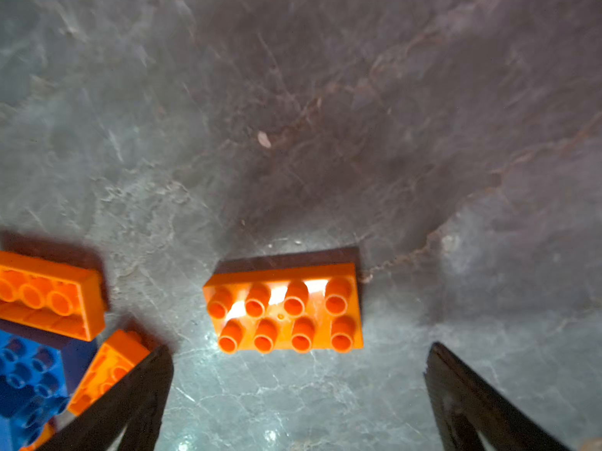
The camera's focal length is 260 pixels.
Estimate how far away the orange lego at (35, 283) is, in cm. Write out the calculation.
Real size ≈ 3.4 cm
Edge pixels: (26, 325), (41, 259)
Apparent size = sqrt((41 - 26)^2 + (325 - 259)^2) = 68 px
Depth = focal length * real size / apparent size = 260 * 3.4 / 68 = 13.0 cm
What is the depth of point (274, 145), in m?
0.095
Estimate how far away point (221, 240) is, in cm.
11.1
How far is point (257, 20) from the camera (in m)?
0.084
